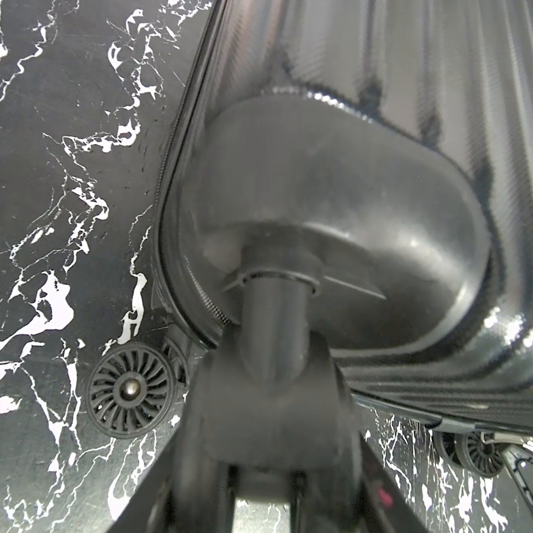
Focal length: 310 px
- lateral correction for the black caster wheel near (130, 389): left
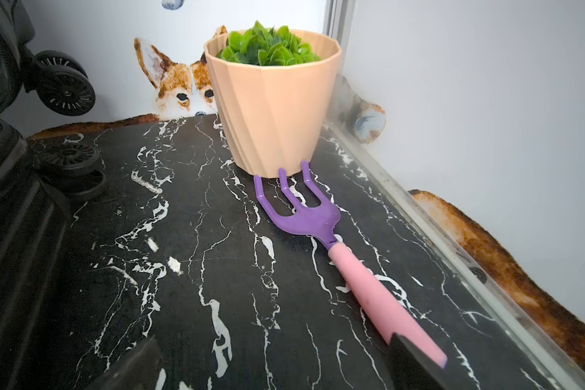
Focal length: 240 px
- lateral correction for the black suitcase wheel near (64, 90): left
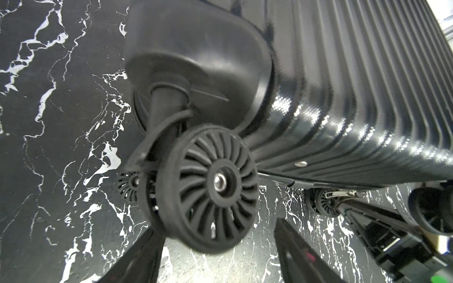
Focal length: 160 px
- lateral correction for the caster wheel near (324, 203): right
